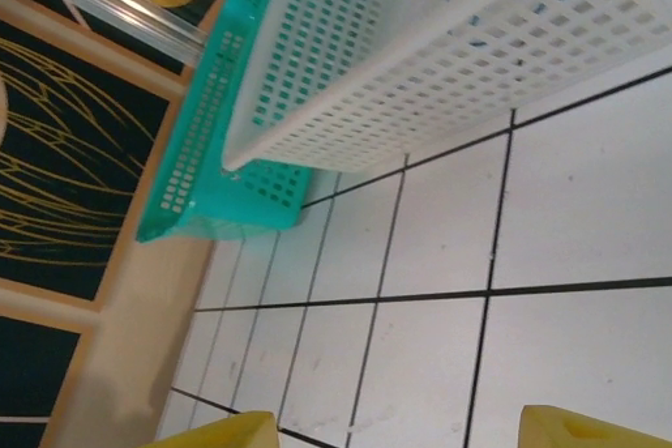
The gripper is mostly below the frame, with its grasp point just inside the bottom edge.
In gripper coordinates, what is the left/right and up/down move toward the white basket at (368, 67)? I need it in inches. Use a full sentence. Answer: The alignment correction needed for the white basket at (368, 67) in the end effector's frame is 0.4 in to the left and 1.6 in up.
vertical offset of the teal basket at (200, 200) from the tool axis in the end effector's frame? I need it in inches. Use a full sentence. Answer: The up/down move of the end effector in its own frame that lines it up with the teal basket at (200, 200) is 3.1 in down.
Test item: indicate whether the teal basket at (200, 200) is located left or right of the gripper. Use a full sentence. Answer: Relative to my fingers, the teal basket at (200, 200) is on my left.
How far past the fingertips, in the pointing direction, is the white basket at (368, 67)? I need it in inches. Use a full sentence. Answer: The approach depth from the fingertips to the white basket at (368, 67) is about 6.8 in.
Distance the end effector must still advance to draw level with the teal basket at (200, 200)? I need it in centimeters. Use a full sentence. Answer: The along-axis distance from the fingertips to the teal basket at (200, 200) works out to 31.4 cm.
